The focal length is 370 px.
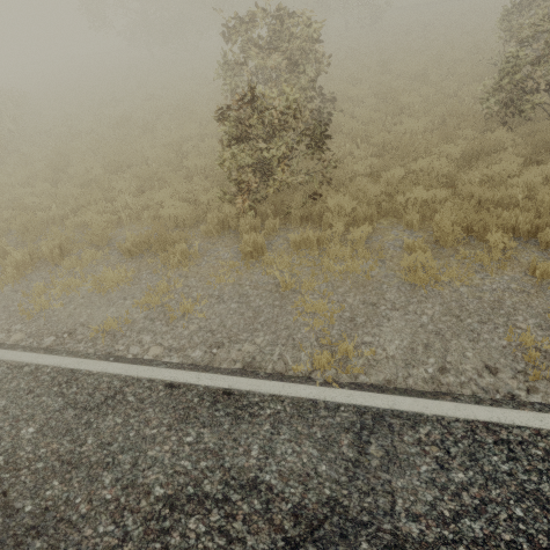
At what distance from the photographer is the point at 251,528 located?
3119mm

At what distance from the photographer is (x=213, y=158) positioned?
374 inches

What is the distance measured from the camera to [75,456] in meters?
3.72

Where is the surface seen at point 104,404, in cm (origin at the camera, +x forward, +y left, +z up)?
(418, 191, -143)

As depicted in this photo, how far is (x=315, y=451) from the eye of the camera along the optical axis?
356 centimetres

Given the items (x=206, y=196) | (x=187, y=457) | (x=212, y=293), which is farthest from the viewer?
(x=206, y=196)

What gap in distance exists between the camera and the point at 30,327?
5.63 meters

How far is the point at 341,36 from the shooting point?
27824 millimetres

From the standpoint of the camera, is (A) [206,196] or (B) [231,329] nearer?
(B) [231,329]

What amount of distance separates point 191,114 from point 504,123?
10.6m

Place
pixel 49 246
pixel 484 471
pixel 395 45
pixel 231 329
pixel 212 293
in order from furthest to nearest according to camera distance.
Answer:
1. pixel 395 45
2. pixel 49 246
3. pixel 212 293
4. pixel 231 329
5. pixel 484 471

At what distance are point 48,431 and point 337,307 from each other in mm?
3700

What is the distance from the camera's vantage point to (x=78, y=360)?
478 cm

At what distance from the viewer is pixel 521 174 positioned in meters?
7.47

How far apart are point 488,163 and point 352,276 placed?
4175 mm

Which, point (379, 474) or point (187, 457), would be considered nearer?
point (379, 474)

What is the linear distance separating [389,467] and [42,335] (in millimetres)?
4939

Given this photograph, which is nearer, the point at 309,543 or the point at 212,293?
the point at 309,543

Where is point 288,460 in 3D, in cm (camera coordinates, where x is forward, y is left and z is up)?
(351, -11, -164)

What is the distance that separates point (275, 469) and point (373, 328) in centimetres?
215

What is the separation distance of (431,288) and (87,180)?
363 inches

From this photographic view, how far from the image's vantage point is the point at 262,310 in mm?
5333

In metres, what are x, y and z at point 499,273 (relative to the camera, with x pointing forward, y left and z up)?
(5.38, -3.11, 0.04)
